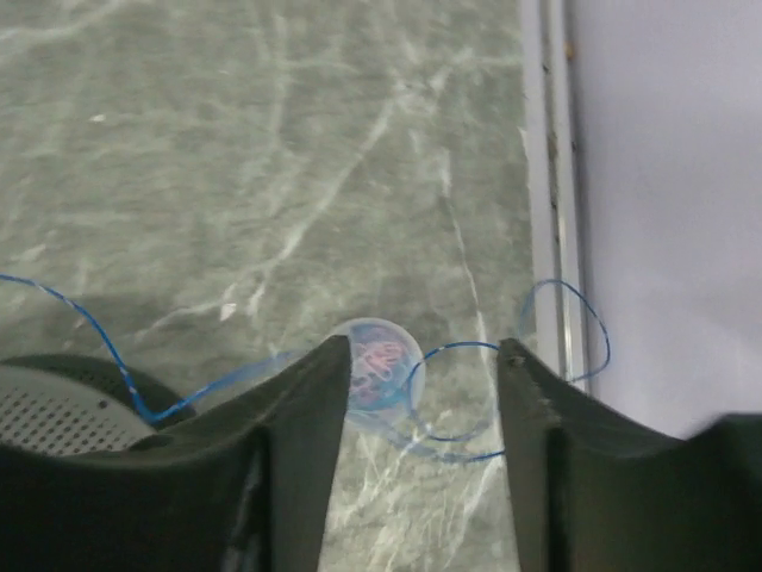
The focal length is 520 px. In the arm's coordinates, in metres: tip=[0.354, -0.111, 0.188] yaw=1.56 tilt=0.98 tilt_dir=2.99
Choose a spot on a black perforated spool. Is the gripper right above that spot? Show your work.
Black perforated spool: pixel (39, 411)
Going straight down, the gripper lands at: (382, 340)
Gap right in the image ≈ -0.152 m
Gap up in the image ≈ -0.030 m
Image right, in the arm's axes = (cos(yaw), sin(yaw)) = (cos(1.56), sin(1.56)) = (0.011, 1.000)
Image up, in the arm's axes = (-sin(yaw), cos(yaw)) = (-1.000, 0.011)
Move = gap right × image right + gap up × image up = -0.152 × (0.011, 1.000) + (-0.030) × (-1.000, 0.011) = (0.028, -0.152) m
New position = tip + move = (0.354, -0.111) + (0.028, -0.152) = (0.382, -0.263) m
Length of the move = √(0.028² + (-0.152)²) = 0.155 m
Lined up (within 0.02 m)? 0.155 ≥ 0.02, so no
